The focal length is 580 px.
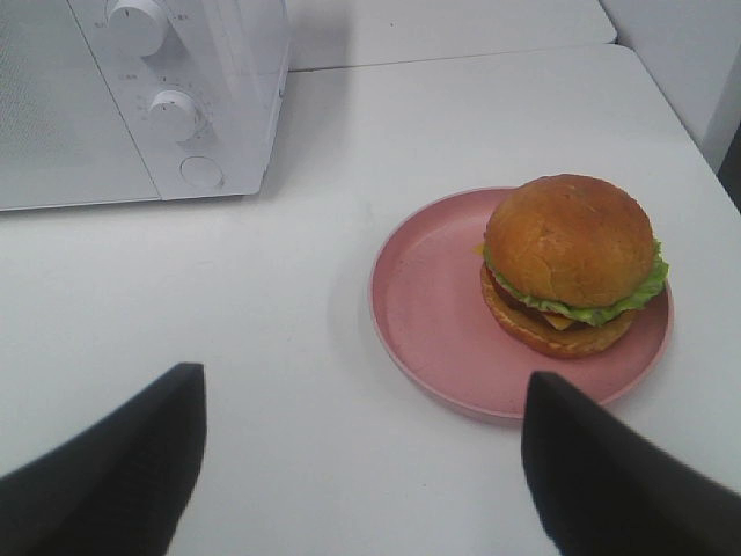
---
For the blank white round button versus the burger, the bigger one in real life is the burger.
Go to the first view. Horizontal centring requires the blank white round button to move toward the right.
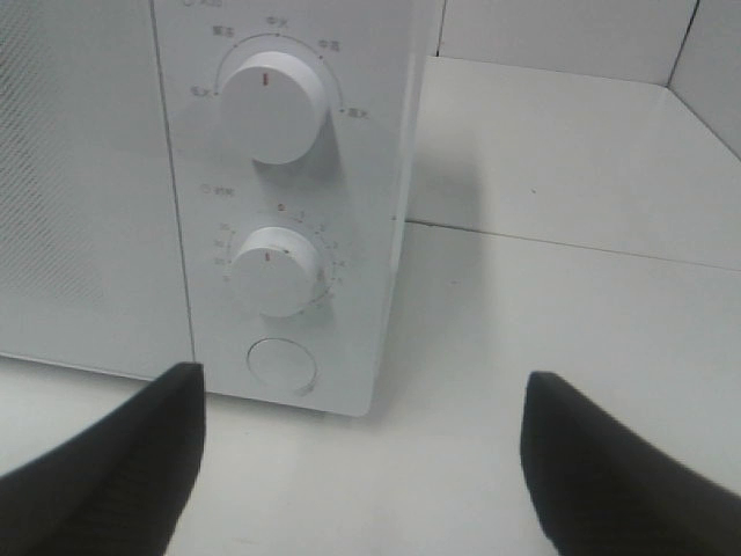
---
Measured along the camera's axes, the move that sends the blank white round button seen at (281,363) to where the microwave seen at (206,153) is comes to 2.2 cm left, 9.6 cm up and 5.6 cm back.
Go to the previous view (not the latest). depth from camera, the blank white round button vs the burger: farther
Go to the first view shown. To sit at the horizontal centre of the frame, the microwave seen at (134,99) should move right.
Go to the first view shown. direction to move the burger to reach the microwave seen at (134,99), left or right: left
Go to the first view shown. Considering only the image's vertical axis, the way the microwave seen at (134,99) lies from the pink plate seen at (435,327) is up.
